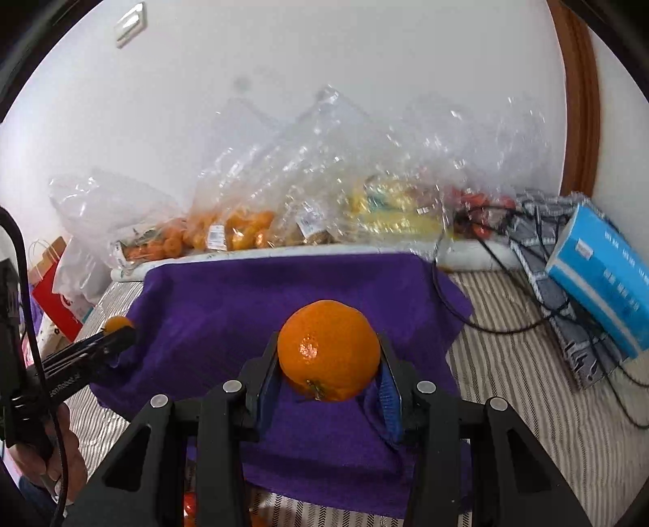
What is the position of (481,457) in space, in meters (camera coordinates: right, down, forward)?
(0.047, 0.057, 0.051)

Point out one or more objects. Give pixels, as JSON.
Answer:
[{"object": "blue box", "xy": [604, 275]}]

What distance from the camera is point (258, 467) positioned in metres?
0.123

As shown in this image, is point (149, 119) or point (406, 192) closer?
point (406, 192)

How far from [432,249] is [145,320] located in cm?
33.9

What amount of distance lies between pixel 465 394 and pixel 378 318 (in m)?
0.102

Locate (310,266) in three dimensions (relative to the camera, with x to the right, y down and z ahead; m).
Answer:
(-0.019, -0.010, 0.255)

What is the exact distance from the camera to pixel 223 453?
0.048 m

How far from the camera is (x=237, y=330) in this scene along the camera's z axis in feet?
0.782

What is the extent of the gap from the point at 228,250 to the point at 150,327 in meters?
0.155

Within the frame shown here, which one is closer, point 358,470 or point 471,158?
point 358,470

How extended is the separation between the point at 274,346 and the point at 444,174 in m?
0.232

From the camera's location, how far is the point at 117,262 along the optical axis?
33.4 cm

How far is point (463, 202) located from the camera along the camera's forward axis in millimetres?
240

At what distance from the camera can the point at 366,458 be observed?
0.423 feet

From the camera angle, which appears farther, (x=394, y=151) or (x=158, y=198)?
(x=158, y=198)

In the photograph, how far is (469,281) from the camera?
23.8 cm

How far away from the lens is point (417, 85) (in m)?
0.270
